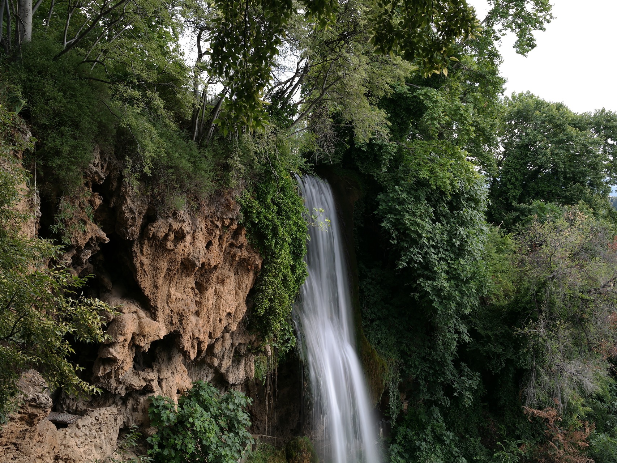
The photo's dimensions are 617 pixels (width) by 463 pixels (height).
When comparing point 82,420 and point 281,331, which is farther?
point 281,331

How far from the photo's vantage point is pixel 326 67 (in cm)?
950

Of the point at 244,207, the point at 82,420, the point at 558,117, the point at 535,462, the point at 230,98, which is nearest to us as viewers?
the point at 230,98

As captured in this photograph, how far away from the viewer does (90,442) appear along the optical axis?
6.45 meters

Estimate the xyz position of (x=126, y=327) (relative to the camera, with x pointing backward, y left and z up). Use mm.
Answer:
(-6619, 2596, -1364)

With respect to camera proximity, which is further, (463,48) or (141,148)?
(463,48)

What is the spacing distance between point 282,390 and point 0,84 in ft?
25.1

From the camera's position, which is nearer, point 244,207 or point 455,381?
point 244,207

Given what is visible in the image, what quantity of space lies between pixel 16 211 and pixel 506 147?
21918 mm

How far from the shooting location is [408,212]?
12.1 m

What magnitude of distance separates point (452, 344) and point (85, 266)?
383 inches

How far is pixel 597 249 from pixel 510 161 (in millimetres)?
8366

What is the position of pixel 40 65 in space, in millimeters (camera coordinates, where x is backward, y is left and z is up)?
(-5871, 3365, 2089)

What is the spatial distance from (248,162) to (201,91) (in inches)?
57.9

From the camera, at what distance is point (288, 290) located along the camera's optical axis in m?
9.39

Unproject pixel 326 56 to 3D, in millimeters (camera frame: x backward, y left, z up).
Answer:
(-9337, -364, 3562)

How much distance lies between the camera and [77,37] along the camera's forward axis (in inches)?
254

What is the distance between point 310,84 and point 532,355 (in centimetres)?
976

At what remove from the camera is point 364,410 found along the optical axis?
445 inches

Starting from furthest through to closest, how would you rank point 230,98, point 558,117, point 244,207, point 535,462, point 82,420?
point 558,117 → point 535,462 → point 244,207 → point 82,420 → point 230,98

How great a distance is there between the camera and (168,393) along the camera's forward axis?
7.63 metres

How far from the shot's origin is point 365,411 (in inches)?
446

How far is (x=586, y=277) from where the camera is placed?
12449 mm
